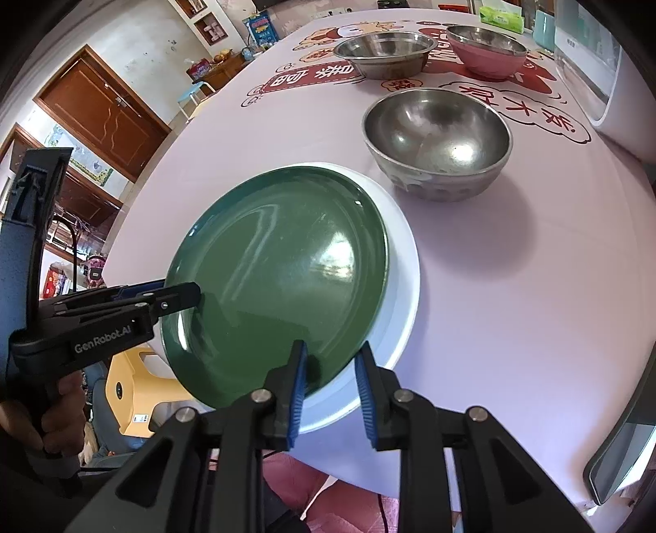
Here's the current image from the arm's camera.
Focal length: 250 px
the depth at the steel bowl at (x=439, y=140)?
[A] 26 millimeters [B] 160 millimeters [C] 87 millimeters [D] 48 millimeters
B
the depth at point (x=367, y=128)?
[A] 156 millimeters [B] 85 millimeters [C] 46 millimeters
A
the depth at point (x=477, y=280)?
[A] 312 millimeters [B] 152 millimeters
B
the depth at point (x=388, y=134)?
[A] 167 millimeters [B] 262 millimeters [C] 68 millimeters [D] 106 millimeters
A
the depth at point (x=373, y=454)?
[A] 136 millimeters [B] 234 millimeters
A
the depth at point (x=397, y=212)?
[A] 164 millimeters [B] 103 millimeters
A
